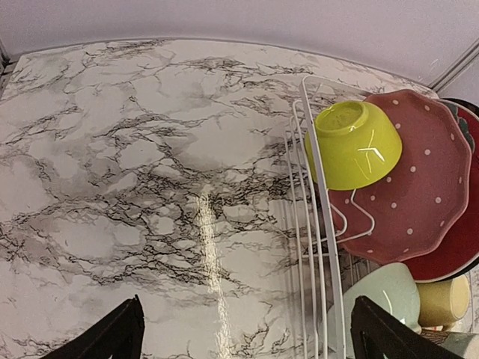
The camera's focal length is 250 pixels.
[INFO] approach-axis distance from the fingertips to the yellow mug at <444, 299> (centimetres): 6.1
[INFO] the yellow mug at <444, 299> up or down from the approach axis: down
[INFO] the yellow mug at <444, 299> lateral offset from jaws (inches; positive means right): 8.4
